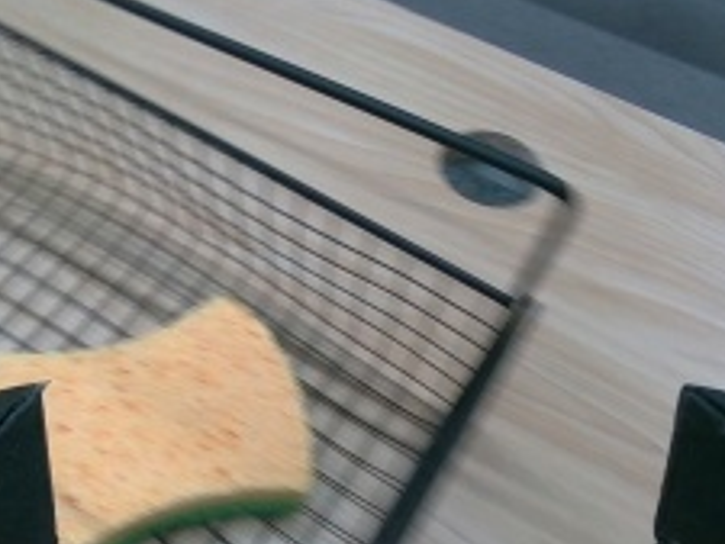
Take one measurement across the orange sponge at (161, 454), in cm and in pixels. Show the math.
True size ≈ 6.4 cm
Edge pixels: (129, 342), (183, 527)
Size in the image = √((183 - 129)² + (527 - 342)²) = 193 px
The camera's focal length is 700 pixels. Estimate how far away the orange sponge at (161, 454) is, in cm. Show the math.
Distance = focal length · true size / size in the image = 700 · 6.4 / 193 = 23.2 cm
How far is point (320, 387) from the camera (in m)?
0.26
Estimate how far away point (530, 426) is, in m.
0.26
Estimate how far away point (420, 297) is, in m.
0.28
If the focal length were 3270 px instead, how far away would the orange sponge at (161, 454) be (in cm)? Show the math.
Distance = focal length · true size / size in the image = 3270 · 6.4 / 193 = 108.4 cm
